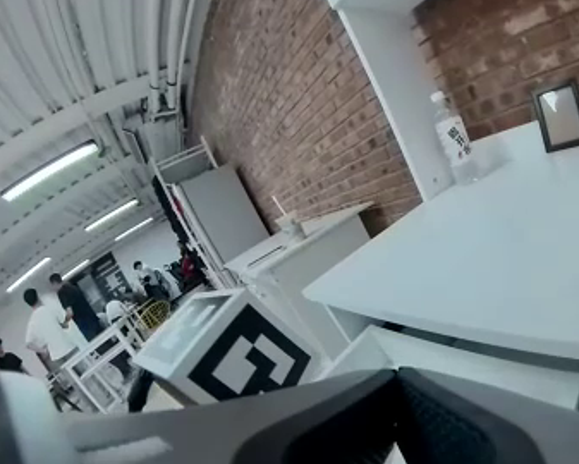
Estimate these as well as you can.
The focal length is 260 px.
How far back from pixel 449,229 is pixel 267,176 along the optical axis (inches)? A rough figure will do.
71 inches
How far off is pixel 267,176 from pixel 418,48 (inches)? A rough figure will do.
64 inches
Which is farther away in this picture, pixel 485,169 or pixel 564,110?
pixel 485,169
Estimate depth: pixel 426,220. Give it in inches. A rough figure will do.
16 inches
